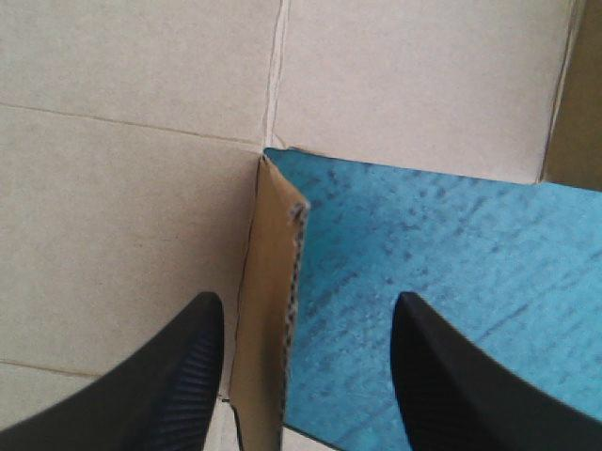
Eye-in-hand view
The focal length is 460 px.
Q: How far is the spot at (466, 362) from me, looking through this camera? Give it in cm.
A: roughly 8.5 centimeters
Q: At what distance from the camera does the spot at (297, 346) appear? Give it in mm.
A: roughly 182 millimeters
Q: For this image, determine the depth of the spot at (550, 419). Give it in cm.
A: roughly 6.7 centimeters
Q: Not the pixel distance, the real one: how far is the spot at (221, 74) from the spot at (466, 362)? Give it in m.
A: roughly 0.125 meters
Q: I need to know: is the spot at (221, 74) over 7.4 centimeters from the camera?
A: yes
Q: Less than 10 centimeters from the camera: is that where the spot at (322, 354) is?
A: no
